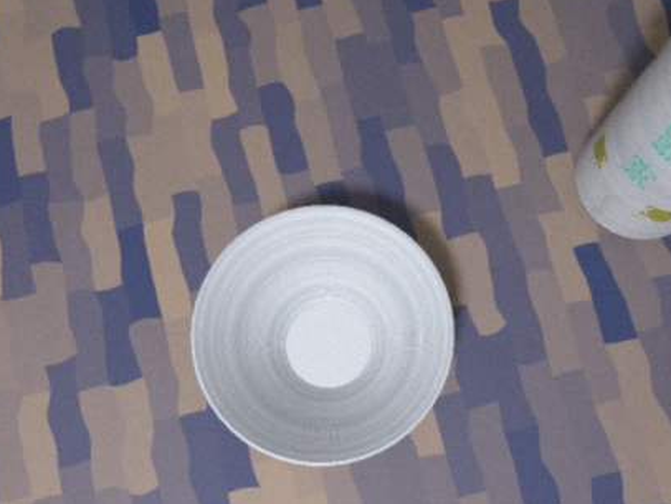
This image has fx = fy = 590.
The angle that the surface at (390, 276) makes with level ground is 56 degrees.
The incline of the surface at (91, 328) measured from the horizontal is 0 degrees.
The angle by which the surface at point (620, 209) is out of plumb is 0 degrees.
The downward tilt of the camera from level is 73 degrees.
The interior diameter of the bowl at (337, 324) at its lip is 0.109 m.
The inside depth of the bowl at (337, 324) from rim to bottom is 0.048 m.
